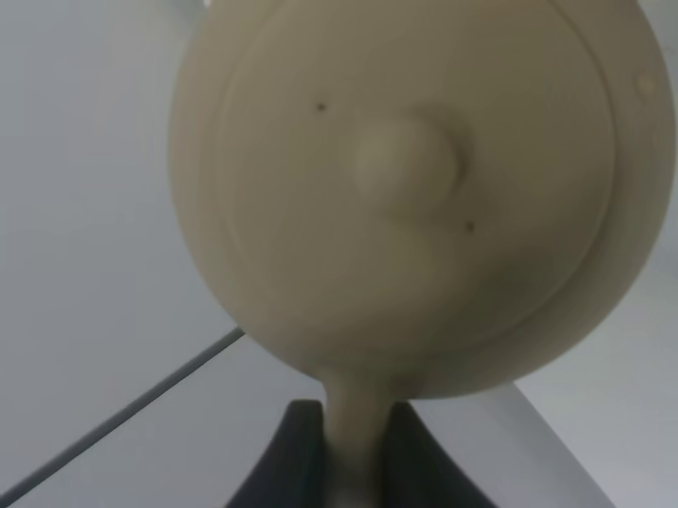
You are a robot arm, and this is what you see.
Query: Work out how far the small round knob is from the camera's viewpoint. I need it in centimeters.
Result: 8.7
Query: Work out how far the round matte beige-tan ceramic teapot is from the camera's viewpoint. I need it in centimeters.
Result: 8.8
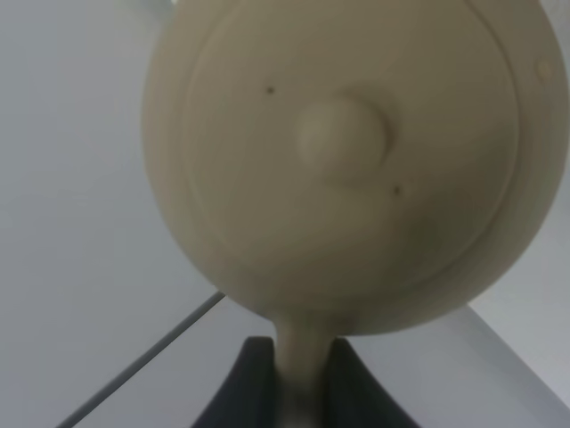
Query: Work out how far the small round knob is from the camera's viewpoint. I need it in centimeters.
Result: 9.0
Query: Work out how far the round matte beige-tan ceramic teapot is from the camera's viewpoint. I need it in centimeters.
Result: 9.1
